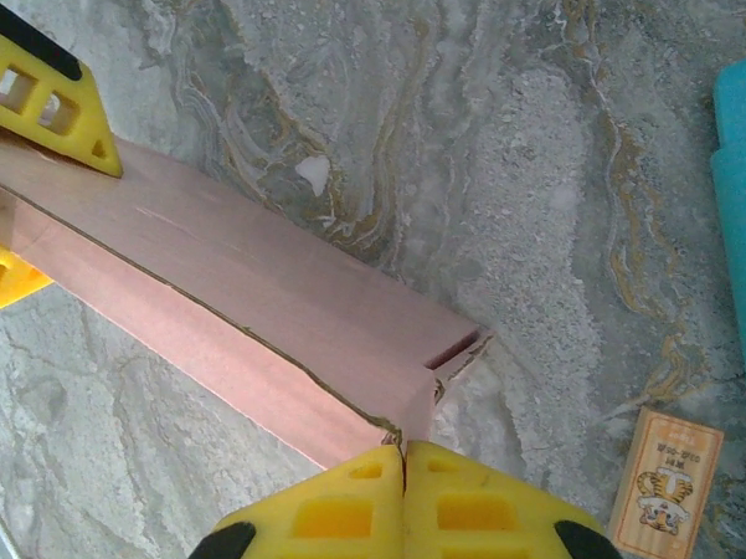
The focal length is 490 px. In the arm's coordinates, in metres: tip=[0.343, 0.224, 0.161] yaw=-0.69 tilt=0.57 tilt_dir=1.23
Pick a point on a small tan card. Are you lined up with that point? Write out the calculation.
Small tan card: pixel (674, 452)
Going straight down, the gripper lands at: (467, 384)
Offset right in the picture ≈ 0.086 m
Offset up in the picture ≈ -0.025 m
Picture right, in the arm's axes = (cos(yaw), sin(yaw)) = (cos(-0.69), sin(-0.69)) = (0.771, -0.637)
Picture up, in the arm's axes = (-sin(yaw), cos(yaw)) = (0.637, 0.771)
Move = offset right × picture right + offset up × picture up = 0.086 × (0.771, -0.637) + (-0.025) × (0.637, 0.771) = (0.050, -0.074) m
Target = tip + move = (0.343, 0.224) + (0.050, -0.074) = (0.393, 0.150) m
Distance to move = √(0.050² + (-0.074)²) = 0.089 m
Lined up (within 0.02 m)? 0.089 ≥ 0.02, so no
